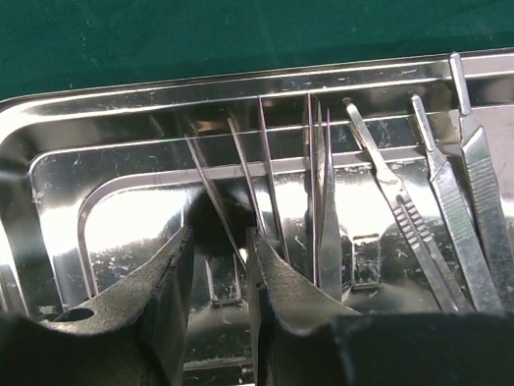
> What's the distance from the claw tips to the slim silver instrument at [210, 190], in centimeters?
My estimate: 1.6 centimeters.
